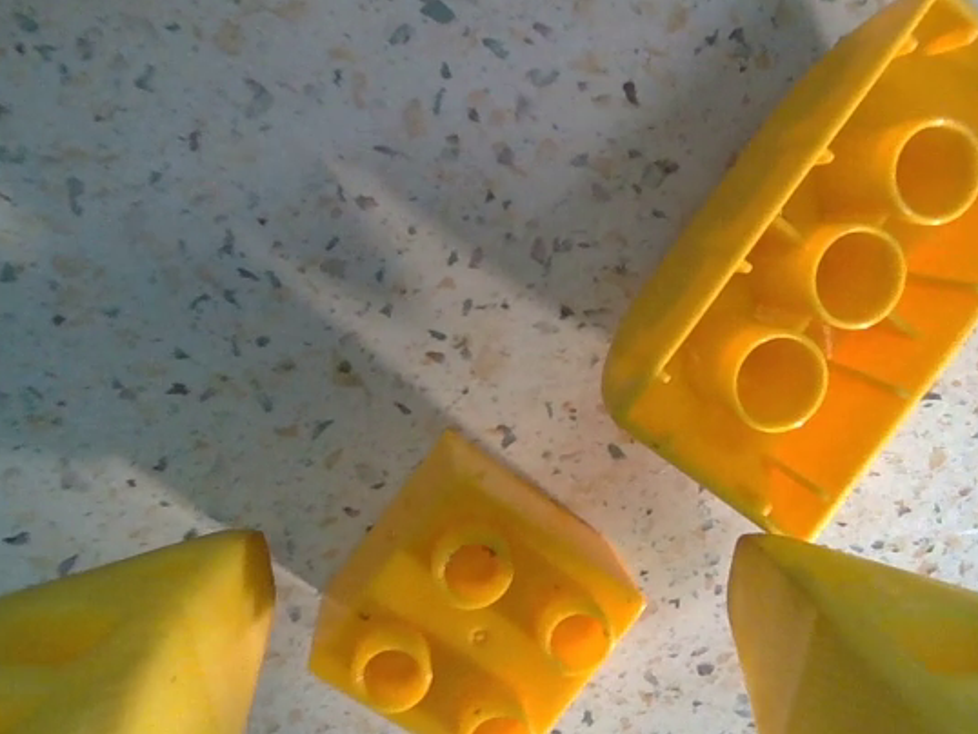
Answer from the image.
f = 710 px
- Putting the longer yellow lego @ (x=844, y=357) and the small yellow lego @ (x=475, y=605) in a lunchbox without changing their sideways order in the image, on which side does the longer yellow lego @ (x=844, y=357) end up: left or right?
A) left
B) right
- B) right
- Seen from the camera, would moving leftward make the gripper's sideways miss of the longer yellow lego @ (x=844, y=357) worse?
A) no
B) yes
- B) yes
